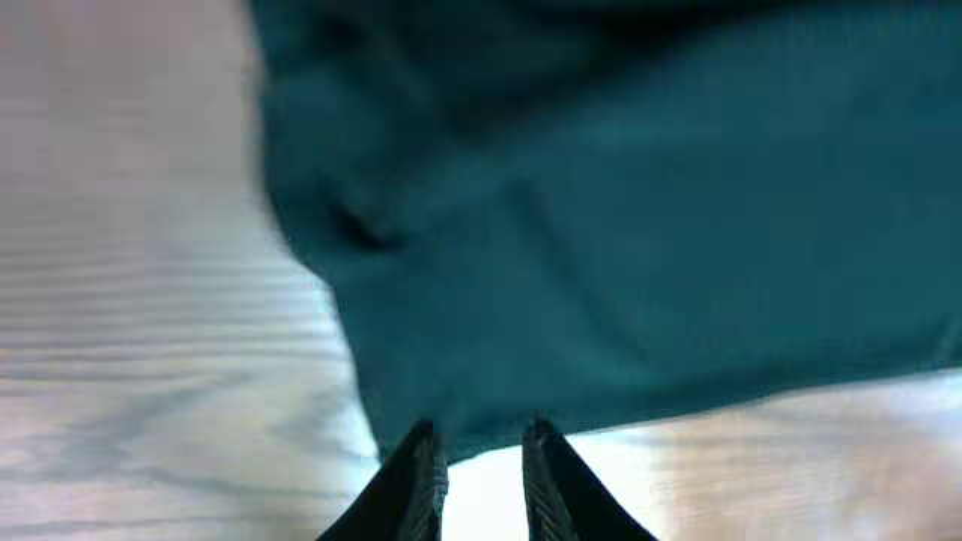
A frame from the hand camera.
The camera is separated from the dark garment at pixel (617, 194) by 20 centimetres.
Taken left-right from the claw, the dark garment at pixel (617, 194) is located 5 centimetres to the right.
To line up on the dark garment at pixel (617, 194), the camera view shows the gripper should go up.
